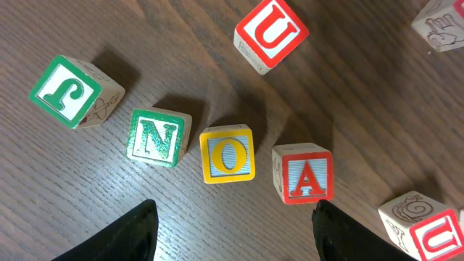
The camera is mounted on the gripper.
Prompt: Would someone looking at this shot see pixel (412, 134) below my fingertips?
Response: No.

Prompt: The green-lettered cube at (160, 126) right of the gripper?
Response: No

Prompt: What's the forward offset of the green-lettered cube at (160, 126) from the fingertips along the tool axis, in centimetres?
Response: Something like 4.7 cm.

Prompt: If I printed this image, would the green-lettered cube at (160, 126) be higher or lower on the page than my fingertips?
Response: In the image, the green-lettered cube at (160, 126) appears higher than the fingertips.

